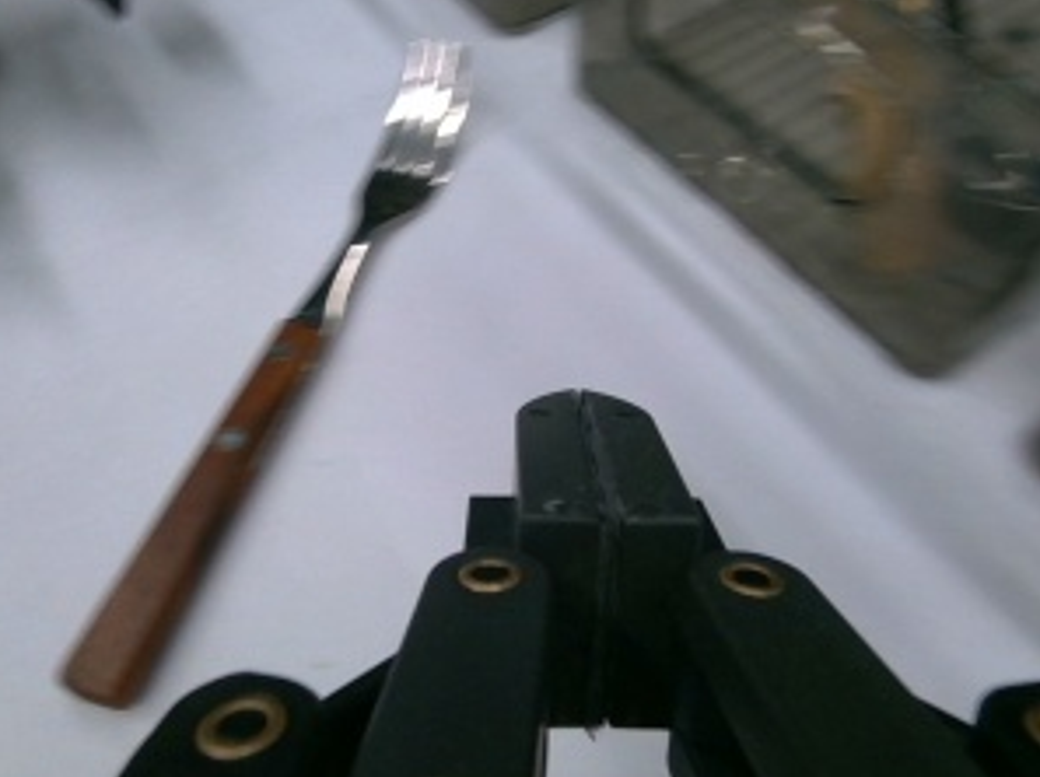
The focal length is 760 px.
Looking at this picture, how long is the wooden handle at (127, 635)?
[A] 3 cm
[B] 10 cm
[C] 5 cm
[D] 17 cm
[B] 10 cm
